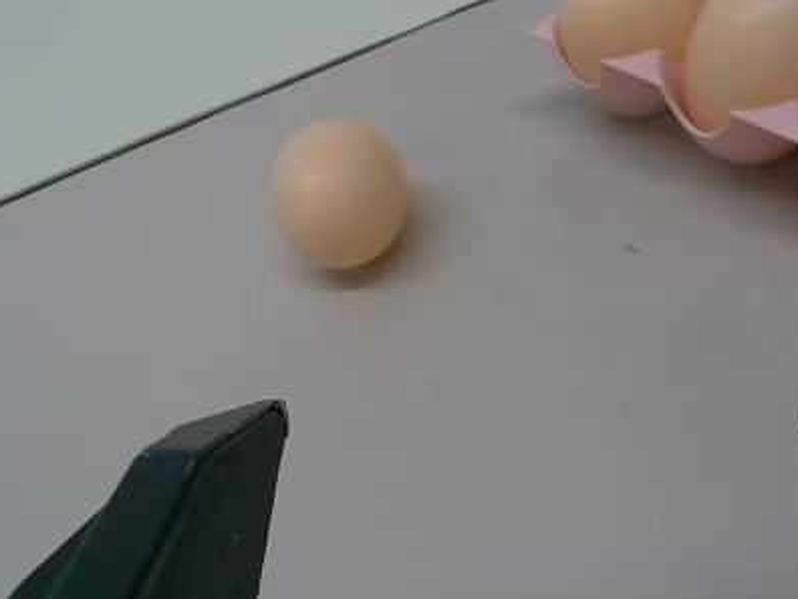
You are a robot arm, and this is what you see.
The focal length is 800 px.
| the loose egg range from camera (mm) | 206 |
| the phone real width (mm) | not in the image |
